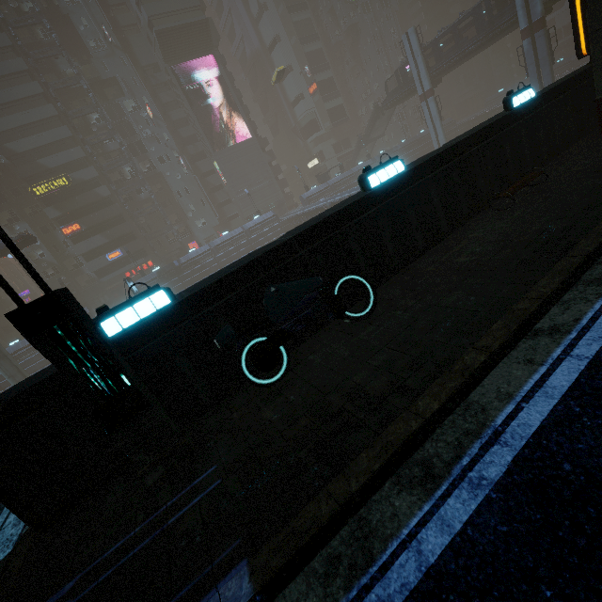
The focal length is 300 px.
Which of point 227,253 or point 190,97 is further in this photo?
point 190,97

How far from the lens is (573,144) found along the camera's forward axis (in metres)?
10.1

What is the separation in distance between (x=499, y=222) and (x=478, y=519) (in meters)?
6.93

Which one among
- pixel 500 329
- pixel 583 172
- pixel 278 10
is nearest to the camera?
pixel 500 329

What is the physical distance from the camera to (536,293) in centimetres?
428

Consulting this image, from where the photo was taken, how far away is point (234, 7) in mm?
71062

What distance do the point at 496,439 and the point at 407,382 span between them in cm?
124

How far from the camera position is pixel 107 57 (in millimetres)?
47531

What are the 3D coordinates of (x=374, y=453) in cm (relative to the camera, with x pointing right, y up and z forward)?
(78, -161, 318)

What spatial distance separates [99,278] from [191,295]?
51962 millimetres

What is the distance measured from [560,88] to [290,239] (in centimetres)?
1088

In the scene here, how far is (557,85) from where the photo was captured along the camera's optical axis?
379 inches

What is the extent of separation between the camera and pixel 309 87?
228ft

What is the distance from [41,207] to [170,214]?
18888 mm

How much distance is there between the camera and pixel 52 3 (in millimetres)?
44031

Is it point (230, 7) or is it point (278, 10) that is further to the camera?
point (230, 7)

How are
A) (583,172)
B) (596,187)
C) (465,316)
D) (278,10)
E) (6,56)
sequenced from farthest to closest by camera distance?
(278,10)
(6,56)
(583,172)
(596,187)
(465,316)

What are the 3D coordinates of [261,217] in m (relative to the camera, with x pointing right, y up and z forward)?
(-6.52, 13.57, 49.06)

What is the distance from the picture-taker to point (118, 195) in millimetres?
48531

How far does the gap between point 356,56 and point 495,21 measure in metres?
52.3

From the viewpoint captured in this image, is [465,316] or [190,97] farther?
[190,97]

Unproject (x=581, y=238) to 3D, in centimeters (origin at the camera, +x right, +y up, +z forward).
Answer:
(469, 104, 502)

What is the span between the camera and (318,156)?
7600 cm
